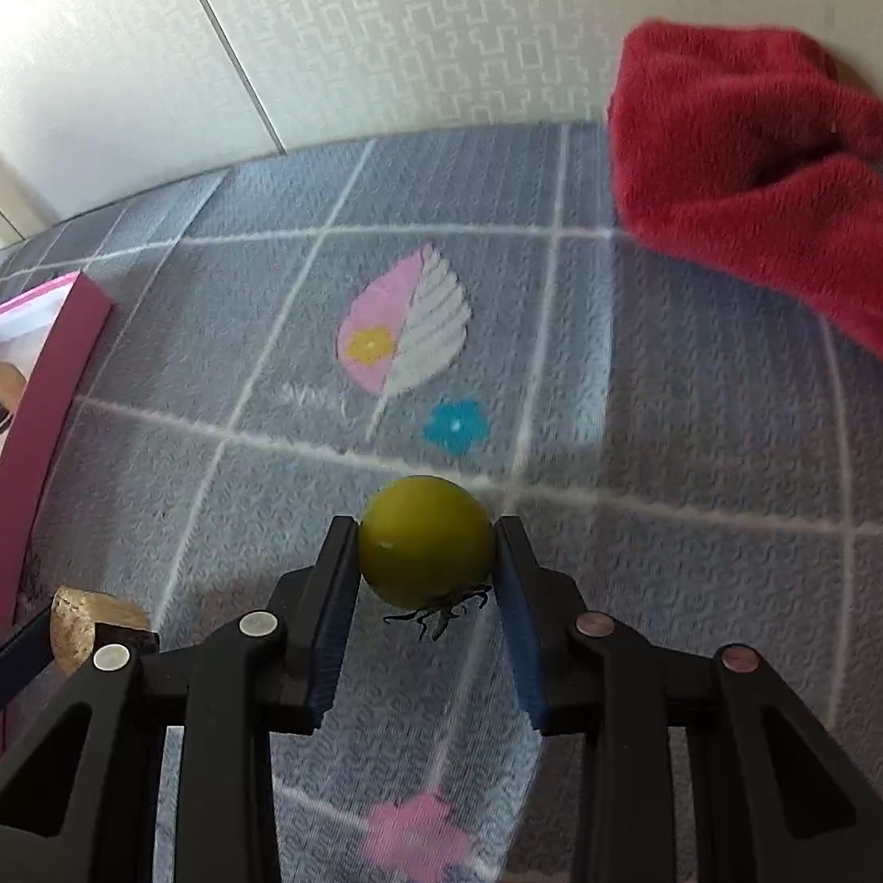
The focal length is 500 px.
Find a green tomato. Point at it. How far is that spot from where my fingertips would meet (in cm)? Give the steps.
Where the fingertips would meet: at (429, 534), depth ≈ 12.9 cm
Green tomato: at (424, 531), depth ≈ 10.1 cm
Forward = object depth - fingertip depth = 10.1 - 12.9 = -2.8 cm
Right of the fingertips ≈ -0.1 cm
Down from the fingertips ≈ -0.9 cm
Straight-line distance = √(forward² + right² + down²) = √((-2.8)² + (-0.1)² + (-0.9)²) = 2.9 cm
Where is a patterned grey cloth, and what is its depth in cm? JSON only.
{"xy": [693, 447], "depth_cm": 12.7}
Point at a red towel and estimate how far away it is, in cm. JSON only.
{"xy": [742, 149], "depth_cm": 11.7}
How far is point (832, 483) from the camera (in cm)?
10.7
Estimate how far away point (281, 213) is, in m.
0.237
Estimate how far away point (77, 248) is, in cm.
30.8
